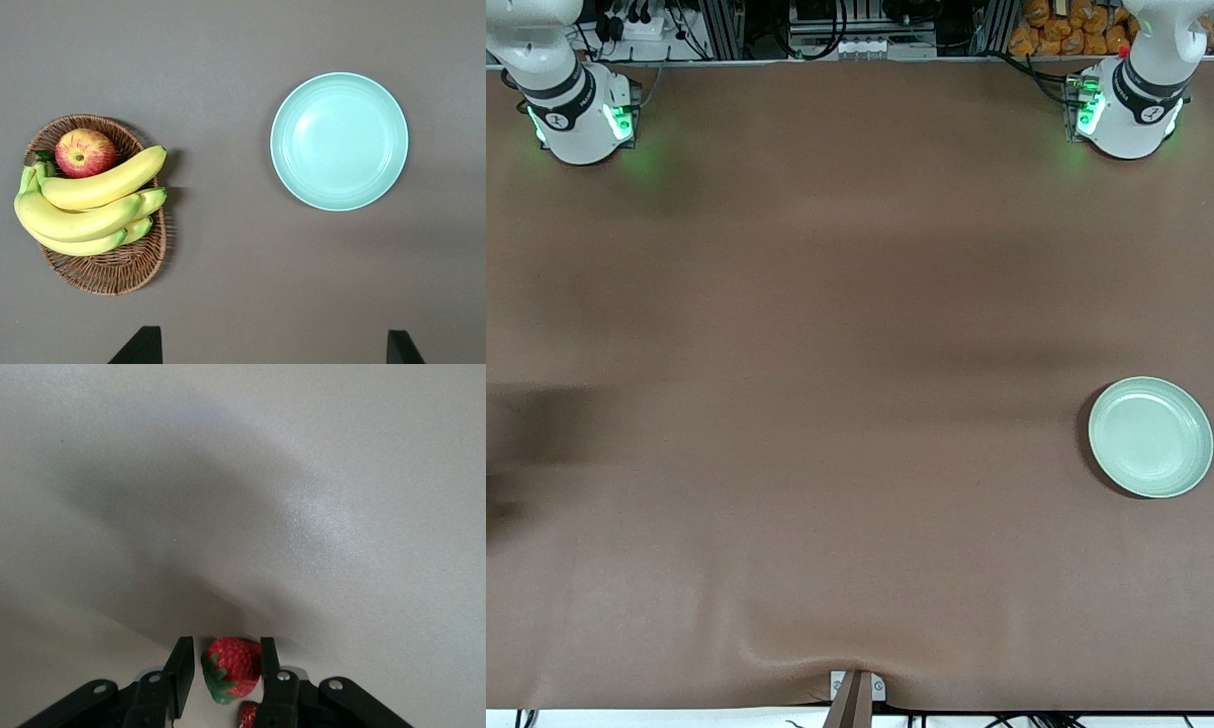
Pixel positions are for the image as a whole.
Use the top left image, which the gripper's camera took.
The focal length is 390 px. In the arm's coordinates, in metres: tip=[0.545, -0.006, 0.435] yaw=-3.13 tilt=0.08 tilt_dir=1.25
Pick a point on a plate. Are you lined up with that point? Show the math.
Plate: at (339, 142)
Spot straight below the gripper: (299, 201)
Offset right in the image ≈ 0.061 m
Offset up in the image ≈ 0.090 m
Image right, in the arm's axes = (cos(yaw), sin(yaw)) = (cos(-3.13), sin(-3.13)) = (-1.000, -0.012)
Image up, in the arm's axes = (-sin(yaw), cos(yaw)) = (0.012, -1.000)
Move = offset right * image right + offset up * image up = 0.061 * (-1.000, -0.012) + 0.090 * (0.012, -1.000) = (-0.060, -0.091) m
Target = tip + move = (0.545, -0.006) + (-0.060, -0.091) = (0.485, -0.097) m
Length of the move = sqrt((-0.060)^2 + (-0.091)^2) = 0.109 m
Lined up (within 0.02 m)? 0.109 >= 0.02, so no
